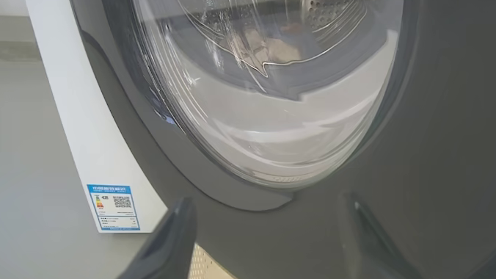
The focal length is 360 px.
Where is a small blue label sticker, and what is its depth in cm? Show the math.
Pixel: (113, 201)
Opposite edges: (95, 211), (133, 202)
Span in the image = √((133 − 95)² + (211 − 202)²) = 39 px
Actual span ≈ 6.4 cm
Distance = focal length × actual span ÷ span in the image = 360 × 6.4 ÷ 39 = 59.1 cm
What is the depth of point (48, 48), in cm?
42.8
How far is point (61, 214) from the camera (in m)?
0.644
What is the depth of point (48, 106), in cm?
91.5
